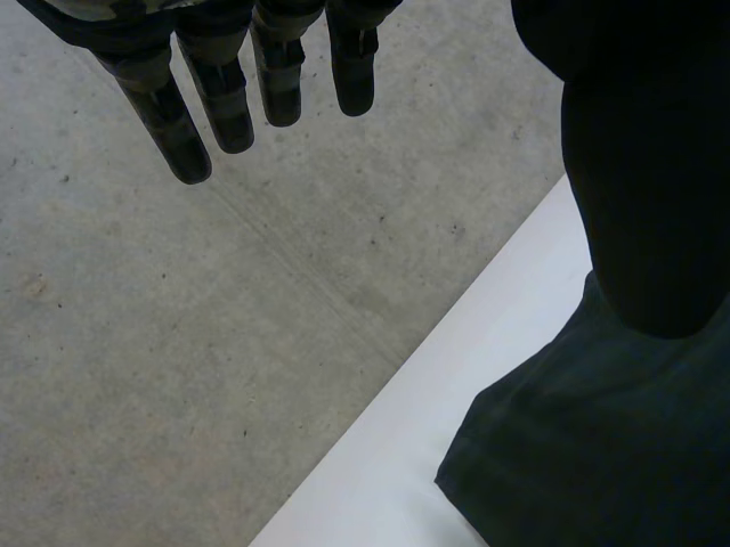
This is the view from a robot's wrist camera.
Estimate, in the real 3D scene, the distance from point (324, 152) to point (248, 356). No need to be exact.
31cm.
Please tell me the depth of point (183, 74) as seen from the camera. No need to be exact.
62cm.
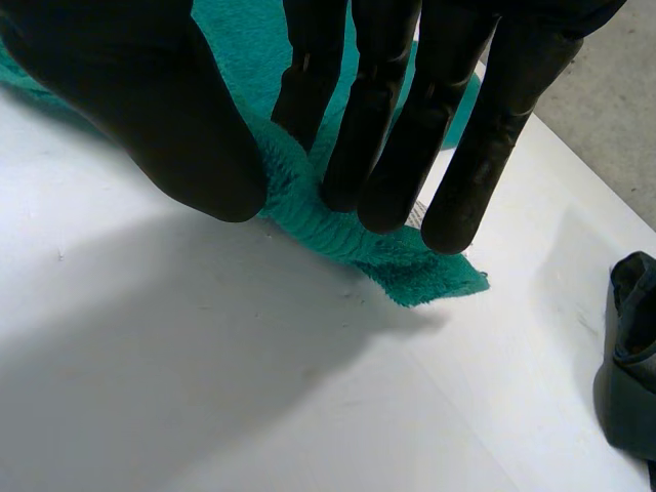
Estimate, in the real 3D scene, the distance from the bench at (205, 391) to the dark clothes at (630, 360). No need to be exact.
24cm.
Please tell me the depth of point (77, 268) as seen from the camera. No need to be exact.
13cm.
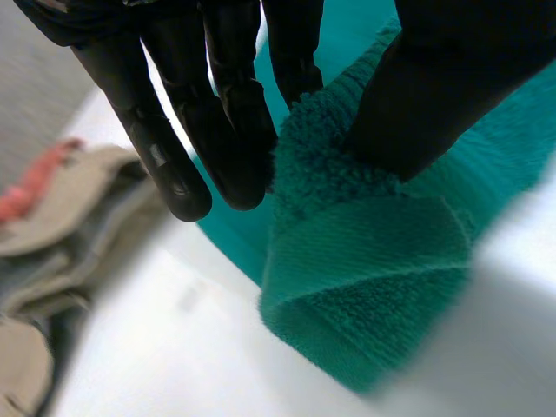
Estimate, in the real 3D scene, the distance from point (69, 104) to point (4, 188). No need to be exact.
20cm.
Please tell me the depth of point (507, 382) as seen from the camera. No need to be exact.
17cm.
